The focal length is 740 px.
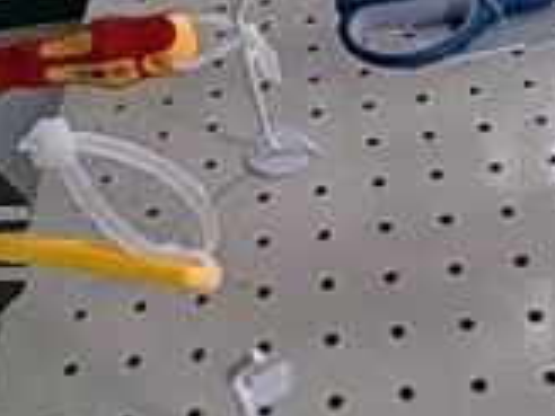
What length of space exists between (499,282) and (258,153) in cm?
14.5

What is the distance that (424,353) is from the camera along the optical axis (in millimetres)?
296

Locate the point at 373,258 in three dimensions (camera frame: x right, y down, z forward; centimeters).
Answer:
(4.4, 2.4, 33.2)

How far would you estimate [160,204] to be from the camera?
0.380 m

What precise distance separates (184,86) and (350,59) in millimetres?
99

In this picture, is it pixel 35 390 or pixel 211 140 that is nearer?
pixel 35 390

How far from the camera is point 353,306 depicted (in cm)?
31.8

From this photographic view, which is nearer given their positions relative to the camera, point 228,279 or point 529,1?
point 529,1

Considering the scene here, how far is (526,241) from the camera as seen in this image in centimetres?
32.4

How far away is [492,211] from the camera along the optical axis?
0.338 m

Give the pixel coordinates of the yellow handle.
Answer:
(11, 258)

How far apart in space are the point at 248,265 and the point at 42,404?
0.354ft

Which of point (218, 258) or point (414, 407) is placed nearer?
point (414, 407)

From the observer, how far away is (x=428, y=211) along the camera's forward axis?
1.133 feet

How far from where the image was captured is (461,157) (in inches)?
14.35

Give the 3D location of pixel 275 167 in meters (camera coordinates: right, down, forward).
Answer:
(0.000, -0.020, 0.380)

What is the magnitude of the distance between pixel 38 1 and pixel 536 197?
397mm

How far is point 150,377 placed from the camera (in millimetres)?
313
